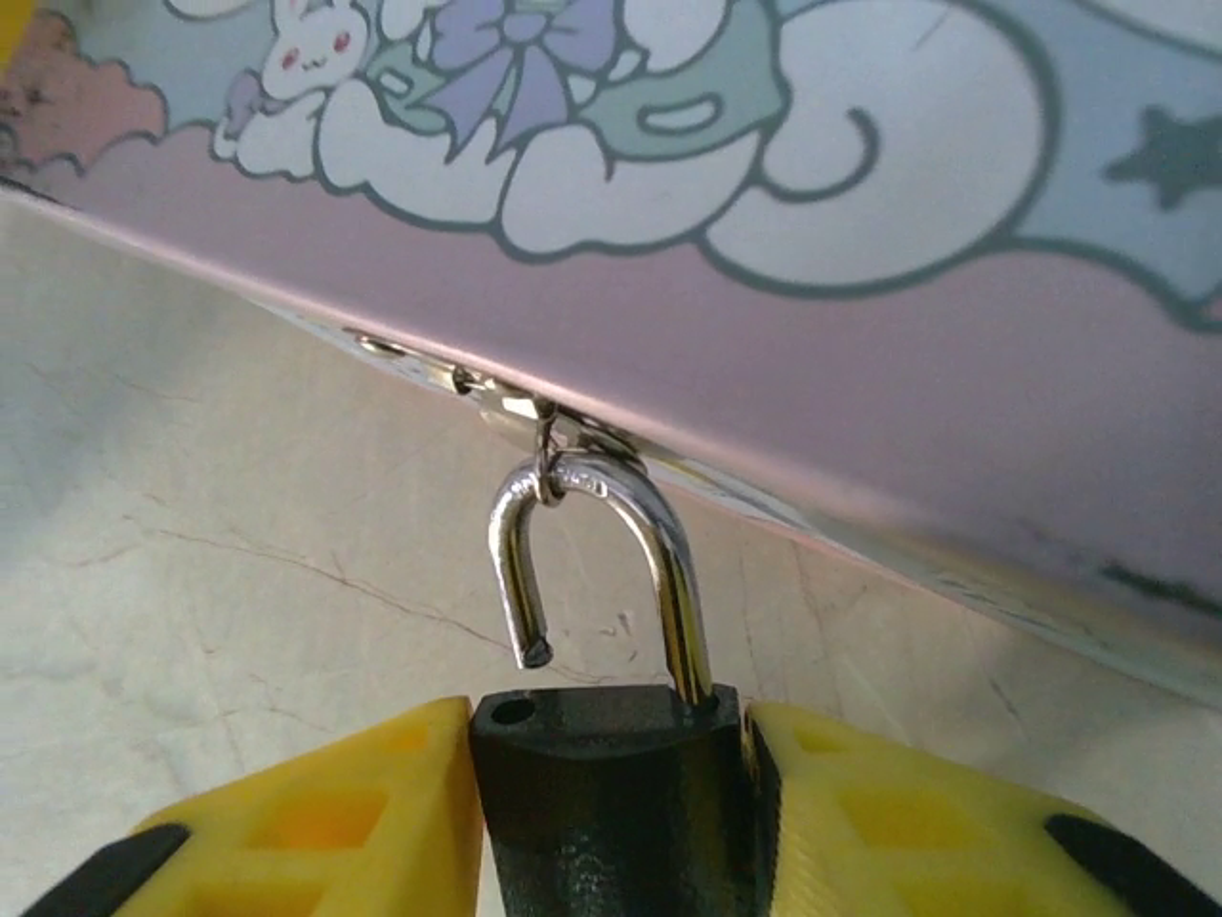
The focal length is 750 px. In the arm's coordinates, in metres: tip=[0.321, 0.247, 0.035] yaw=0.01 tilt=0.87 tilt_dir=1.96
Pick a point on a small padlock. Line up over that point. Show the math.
Small padlock: at (611, 812)
Where the gripper would land: (614, 744)
Gap right in the image ~ 0.006 m
Gap up in the image ~ -0.006 m
Image right, in the arm's axes = (cos(yaw), sin(yaw)) = (cos(0.01), sin(0.01)) = (1.000, 0.010)
Image up, in the arm's axes = (-sin(yaw), cos(yaw)) = (-0.010, 1.000)
Move = gap right * image right + gap up * image up = 0.006 * (1.000, 0.010) + (-0.006) * (-0.010, 1.000) = (0.006, -0.006) m
Goal = tip + move = (0.321, 0.247) + (0.006, -0.006) = (0.327, 0.241) m
Distance to move = sqrt(0.006**2 + (-0.006)**2) = 0.008 m
Lined up already (within 0.02 m)? 0.008 < 0.02, so yes
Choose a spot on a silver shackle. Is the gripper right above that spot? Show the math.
Silver shackle: at (659, 524)
Where the gripper would land: (614, 744)
Gap right in the image ~ 0.014 m
Gap up in the image ~ 0.022 m
Image right, in the arm's axes = (cos(yaw), sin(yaw)) = (cos(0.01), sin(0.01)) = (1.000, 0.010)
Image up, in the arm's axes = (-sin(yaw), cos(yaw)) = (-0.010, 1.000)
Move = gap right * image right + gap up * image up = 0.014 * (1.000, 0.010) + 0.022 * (-0.010, 1.000) = (0.014, 0.022) m
Goal = tip + move = (0.321, 0.247) + (0.014, 0.022) = (0.335, 0.269) m
Distance to move = sqrt(0.014**2 + 0.022**2) = 0.026 m
Lined up (within 0.02 m)? 0.026 >= 0.02, so no
